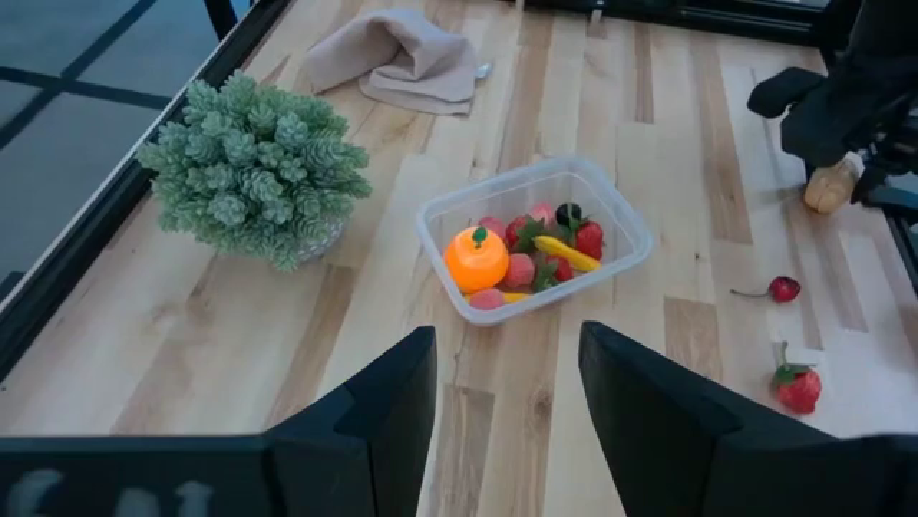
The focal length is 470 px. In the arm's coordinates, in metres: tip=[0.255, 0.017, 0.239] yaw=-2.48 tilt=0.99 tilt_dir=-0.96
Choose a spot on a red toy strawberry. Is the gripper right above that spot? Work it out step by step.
Red toy strawberry: at (798, 385)
Spot straight below the gripper: (452, 513)
Offset right in the picture ~ 0.253 m
Offset up in the picture ~ 0.081 m
Picture right, in the arm's axes = (cos(yaw), sin(yaw)) = (cos(-2.48), sin(-2.48)) = (-0.789, -0.614)
Picture up, in the arm's axes = (-sin(yaw), cos(yaw)) = (0.614, -0.789)
Move = offset right * picture right + offset up * picture up = 0.253 * (-0.789, -0.614) + 0.081 * (0.614, -0.789) = (-0.150, -0.219) m
New position = tip + move = (0.255, 0.017) + (-0.150, -0.219) = (0.105, -0.202) m
Distance to move = sqrt((-0.150)**2 + (-0.219)**2) = 0.265 m
Lined up (within 0.02 m)? 0.265 >= 0.02, so no
